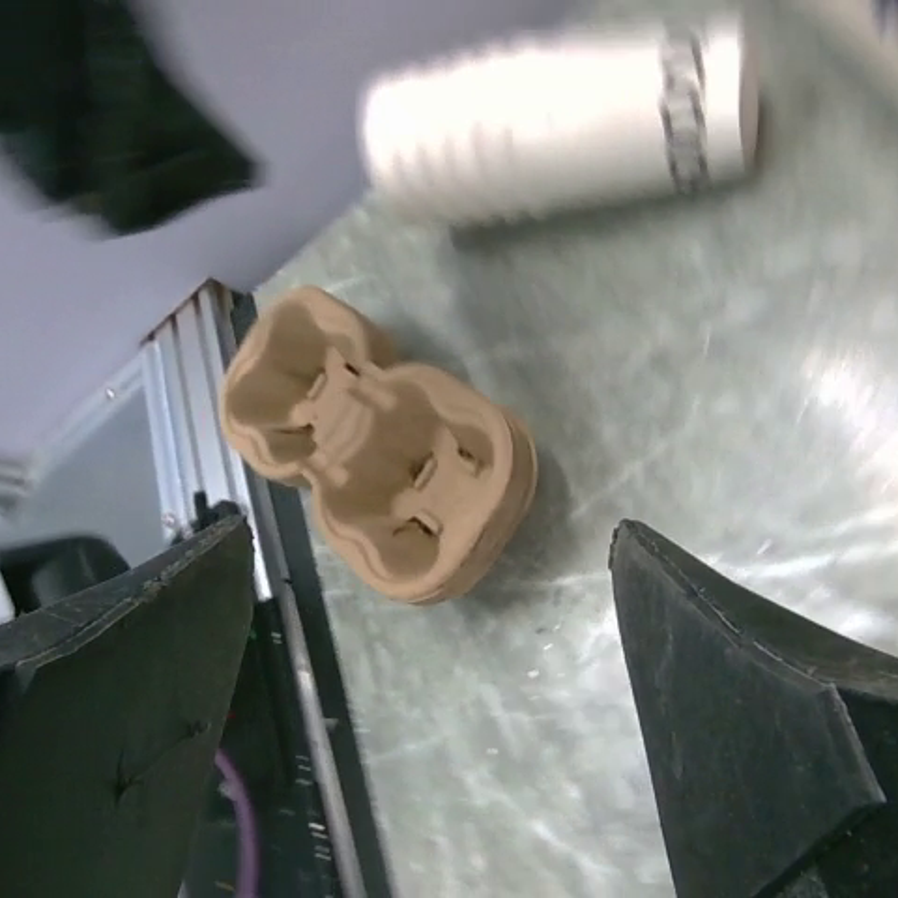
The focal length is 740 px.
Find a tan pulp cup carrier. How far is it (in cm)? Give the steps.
Position in the image: (418, 468)
Edges: (318, 526), (425, 366)
Apparent span = √((425 - 318)² + (526 - 366)²) = 192 px
Actual span ≈ 9.8 cm
Distance from the camera = focal length · actual span / apparent span = 740 · 9.8 / 192 = 37.8 cm
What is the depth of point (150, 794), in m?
0.100
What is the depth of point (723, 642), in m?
0.088
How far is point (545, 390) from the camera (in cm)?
40.4
